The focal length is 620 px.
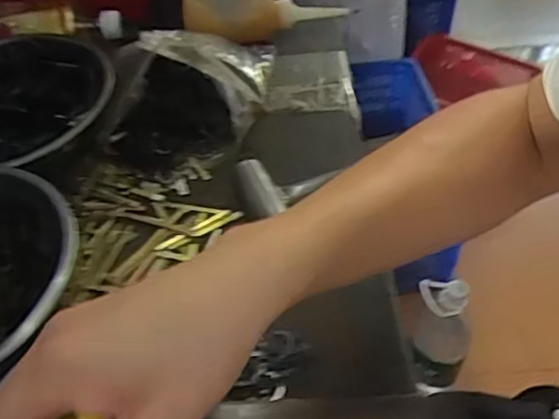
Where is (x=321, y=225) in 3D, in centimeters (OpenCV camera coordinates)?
(2.1, 0.8, 32.0)

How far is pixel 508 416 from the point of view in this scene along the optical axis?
51.5 cm

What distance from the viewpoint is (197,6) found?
0.640 meters

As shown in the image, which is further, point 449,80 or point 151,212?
point 449,80

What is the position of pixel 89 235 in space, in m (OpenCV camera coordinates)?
(-0.156, 0.021, 0.506)

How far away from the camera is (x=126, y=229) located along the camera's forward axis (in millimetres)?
512

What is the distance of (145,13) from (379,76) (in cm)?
87.1

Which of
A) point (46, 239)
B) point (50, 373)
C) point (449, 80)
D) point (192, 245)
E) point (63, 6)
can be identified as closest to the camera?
point (50, 373)

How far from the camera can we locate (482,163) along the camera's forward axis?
1.221ft

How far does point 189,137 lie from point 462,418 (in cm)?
33.7

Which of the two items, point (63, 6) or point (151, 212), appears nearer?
point (151, 212)

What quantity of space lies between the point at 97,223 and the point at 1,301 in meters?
0.108

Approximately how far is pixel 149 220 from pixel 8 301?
12.9 cm

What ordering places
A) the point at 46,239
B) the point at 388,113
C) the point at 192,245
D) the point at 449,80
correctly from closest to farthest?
the point at 46,239, the point at 192,245, the point at 388,113, the point at 449,80

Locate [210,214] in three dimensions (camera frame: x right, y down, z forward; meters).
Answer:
(-0.058, 0.004, 0.518)

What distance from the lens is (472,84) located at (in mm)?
1767

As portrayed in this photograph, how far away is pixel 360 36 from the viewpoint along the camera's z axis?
150.4 cm

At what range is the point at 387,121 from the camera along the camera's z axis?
5.070 ft

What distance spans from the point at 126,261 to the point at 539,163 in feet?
1.011

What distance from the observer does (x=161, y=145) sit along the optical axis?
55.3 centimetres

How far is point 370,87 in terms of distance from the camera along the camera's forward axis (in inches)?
58.74

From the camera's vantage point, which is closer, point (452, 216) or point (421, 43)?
point (452, 216)

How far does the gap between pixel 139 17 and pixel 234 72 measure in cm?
21.5
